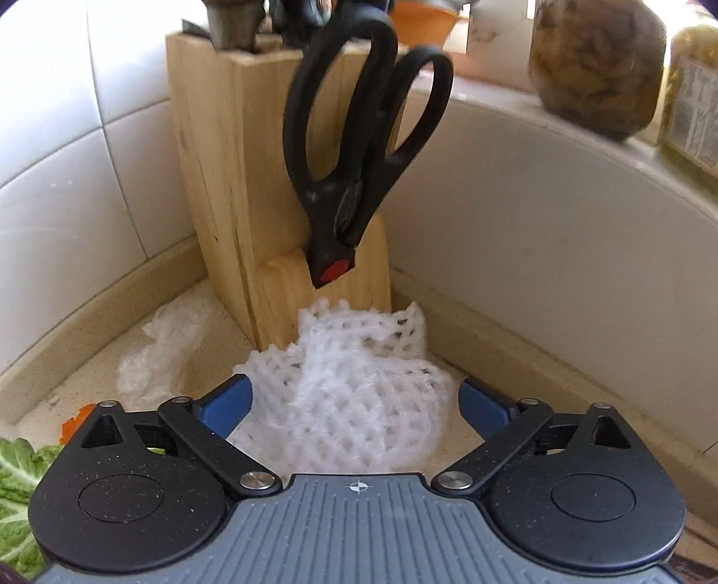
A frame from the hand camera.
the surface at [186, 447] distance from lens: 6.5 cm
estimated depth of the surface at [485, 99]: 13.6 cm
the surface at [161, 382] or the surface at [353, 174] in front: the surface at [353, 174]
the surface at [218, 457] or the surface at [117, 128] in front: the surface at [218, 457]
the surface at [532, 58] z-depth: 12.4 cm
